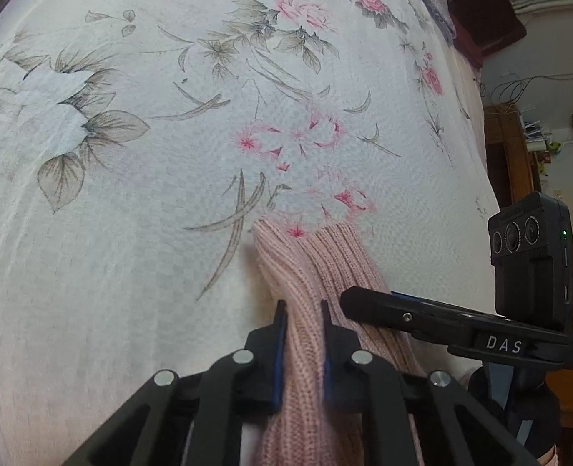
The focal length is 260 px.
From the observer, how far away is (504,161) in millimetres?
1437

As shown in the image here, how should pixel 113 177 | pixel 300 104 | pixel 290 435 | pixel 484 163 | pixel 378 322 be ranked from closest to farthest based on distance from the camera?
pixel 290 435 < pixel 113 177 < pixel 378 322 < pixel 300 104 < pixel 484 163

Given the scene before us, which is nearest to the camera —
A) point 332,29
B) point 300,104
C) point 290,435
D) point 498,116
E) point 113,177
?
point 290,435

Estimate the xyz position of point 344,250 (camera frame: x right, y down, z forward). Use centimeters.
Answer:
(3.8, 1.1, 16.3)

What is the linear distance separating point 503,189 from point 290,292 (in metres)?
2.192

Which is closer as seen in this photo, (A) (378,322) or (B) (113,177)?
(B) (113,177)

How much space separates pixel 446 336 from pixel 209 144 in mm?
179

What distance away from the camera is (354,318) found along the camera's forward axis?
5.38 inches

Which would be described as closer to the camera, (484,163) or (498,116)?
(484,163)

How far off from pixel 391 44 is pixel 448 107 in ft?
0.662

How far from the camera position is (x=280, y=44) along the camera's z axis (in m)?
0.225

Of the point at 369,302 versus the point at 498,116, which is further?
the point at 498,116

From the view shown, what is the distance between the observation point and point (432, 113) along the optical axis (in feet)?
1.206

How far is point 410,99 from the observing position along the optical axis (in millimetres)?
326

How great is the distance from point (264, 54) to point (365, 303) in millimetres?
244

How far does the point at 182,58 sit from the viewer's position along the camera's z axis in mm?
163

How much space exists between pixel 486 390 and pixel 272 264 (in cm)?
17.4

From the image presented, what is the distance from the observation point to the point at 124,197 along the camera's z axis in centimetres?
10.8

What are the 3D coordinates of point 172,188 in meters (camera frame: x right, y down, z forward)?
(-0.064, -0.025, 0.131)

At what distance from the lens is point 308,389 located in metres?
0.083

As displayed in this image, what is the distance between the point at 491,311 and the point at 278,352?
397mm

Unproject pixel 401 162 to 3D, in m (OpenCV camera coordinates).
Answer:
(0.138, -0.087, 0.279)

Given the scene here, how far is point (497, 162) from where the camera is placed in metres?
1.498
